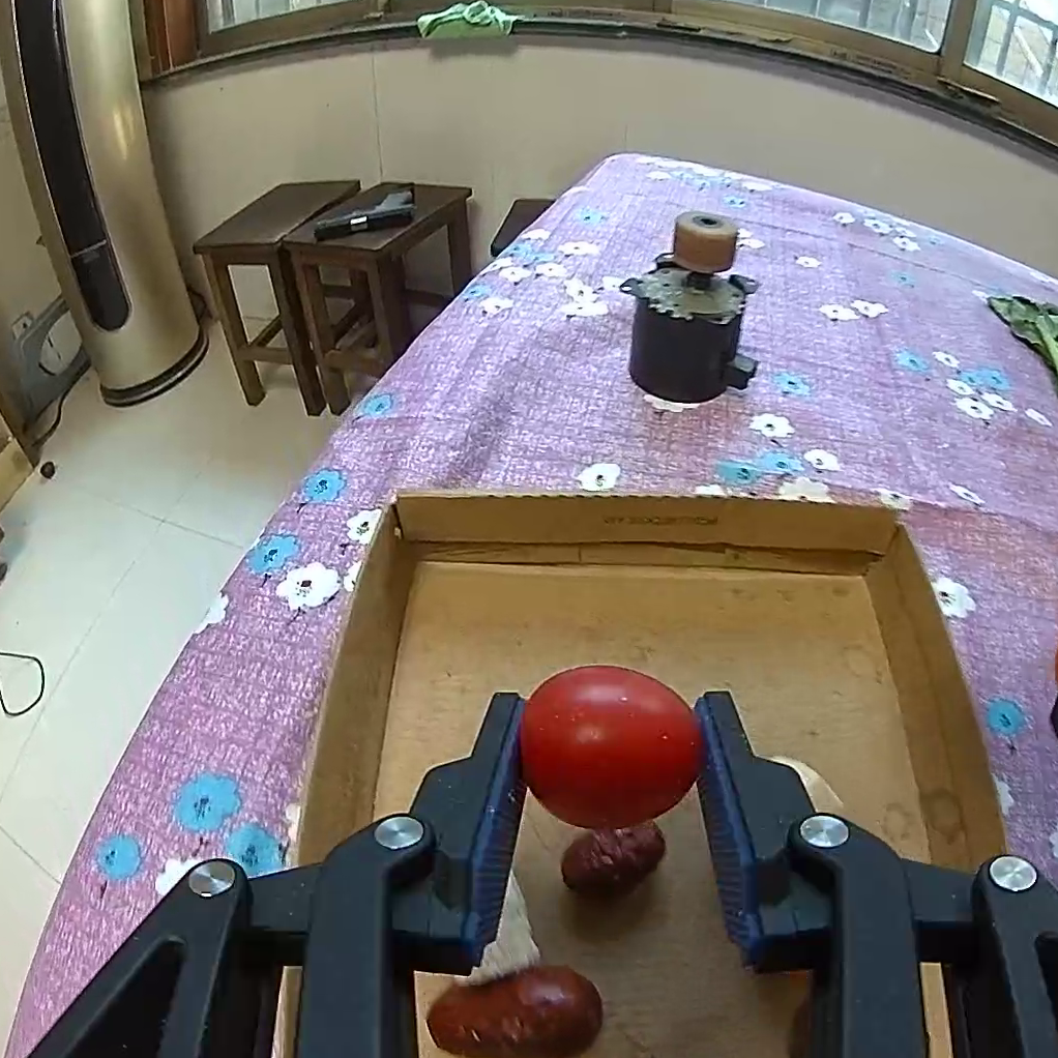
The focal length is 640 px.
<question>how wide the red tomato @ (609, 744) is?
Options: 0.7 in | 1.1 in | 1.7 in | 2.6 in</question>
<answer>1.1 in</answer>
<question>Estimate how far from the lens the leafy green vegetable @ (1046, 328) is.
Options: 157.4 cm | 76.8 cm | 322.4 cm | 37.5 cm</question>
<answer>37.5 cm</answer>
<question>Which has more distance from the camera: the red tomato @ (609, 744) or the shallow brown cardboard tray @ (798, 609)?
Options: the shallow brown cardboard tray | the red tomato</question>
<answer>the shallow brown cardboard tray</answer>
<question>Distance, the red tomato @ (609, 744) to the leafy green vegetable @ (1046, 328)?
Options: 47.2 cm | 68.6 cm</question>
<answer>47.2 cm</answer>
